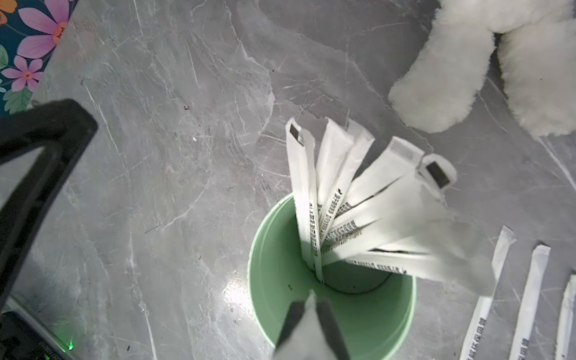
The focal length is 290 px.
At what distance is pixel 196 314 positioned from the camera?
1.213ft

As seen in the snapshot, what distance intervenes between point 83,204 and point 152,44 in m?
0.235

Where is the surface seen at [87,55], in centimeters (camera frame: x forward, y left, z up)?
(44.5, 30.6, 18.0)

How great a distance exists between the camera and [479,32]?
23.7cm

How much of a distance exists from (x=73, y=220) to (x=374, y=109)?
17.13 inches

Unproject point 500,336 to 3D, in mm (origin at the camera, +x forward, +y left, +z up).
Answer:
(280, -203, -138)

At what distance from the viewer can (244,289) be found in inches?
13.94

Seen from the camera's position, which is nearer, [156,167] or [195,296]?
[195,296]

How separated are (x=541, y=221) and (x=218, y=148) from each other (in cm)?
35.6

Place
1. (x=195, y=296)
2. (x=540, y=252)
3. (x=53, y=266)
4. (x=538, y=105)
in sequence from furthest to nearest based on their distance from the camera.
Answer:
(x=53, y=266) → (x=195, y=296) → (x=540, y=252) → (x=538, y=105)

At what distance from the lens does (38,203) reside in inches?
3.80

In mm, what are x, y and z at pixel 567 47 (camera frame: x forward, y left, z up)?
(222, -234, 103)

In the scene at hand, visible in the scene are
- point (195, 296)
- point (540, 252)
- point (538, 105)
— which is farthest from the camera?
point (195, 296)

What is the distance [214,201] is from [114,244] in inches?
6.16

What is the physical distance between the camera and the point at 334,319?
3.42 inches

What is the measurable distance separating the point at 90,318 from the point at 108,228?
0.109 metres

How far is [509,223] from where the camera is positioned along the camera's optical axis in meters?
0.280

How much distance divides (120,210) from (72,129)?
35.3cm

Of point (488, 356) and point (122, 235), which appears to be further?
point (122, 235)

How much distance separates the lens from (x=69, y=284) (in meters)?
0.426

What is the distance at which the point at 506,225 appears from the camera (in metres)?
0.281

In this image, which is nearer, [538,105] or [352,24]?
[538,105]

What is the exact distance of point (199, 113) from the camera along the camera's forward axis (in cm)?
38.4
